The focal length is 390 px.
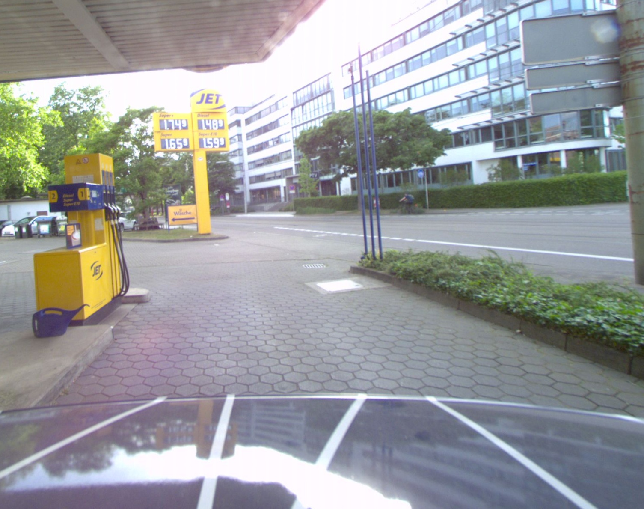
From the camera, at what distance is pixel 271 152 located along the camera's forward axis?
71.9 meters

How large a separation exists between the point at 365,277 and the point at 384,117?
27.3 m

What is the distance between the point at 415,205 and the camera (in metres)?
30.3

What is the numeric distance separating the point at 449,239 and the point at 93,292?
13.6 metres

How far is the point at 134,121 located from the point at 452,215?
22078mm

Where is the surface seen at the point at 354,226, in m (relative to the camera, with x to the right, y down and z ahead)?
(1.67, -1.66, 23.47)

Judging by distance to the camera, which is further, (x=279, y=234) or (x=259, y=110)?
(x=259, y=110)

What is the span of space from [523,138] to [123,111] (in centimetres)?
3309

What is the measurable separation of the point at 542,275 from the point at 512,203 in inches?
886

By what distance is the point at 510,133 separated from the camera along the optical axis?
43.9 m

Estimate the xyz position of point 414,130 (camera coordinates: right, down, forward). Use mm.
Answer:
(7056, -9955, 32449)

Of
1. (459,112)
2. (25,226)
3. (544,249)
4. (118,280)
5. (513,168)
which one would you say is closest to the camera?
(118,280)

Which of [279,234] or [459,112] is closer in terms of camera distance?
[279,234]

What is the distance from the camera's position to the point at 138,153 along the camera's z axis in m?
23.4

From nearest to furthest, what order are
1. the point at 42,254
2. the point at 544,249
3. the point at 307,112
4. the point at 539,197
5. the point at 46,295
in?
the point at 46,295, the point at 544,249, the point at 42,254, the point at 539,197, the point at 307,112

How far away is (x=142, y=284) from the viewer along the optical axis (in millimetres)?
8447

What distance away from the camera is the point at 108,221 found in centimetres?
503

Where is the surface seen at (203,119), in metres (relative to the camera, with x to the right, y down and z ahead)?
(-6.28, -7.11, 19.24)

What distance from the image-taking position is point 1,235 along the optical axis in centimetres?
2510

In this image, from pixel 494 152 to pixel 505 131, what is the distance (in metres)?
2.09

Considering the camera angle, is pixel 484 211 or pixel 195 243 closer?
pixel 195 243

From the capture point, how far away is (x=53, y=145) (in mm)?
47555

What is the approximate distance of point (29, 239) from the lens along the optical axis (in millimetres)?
22633
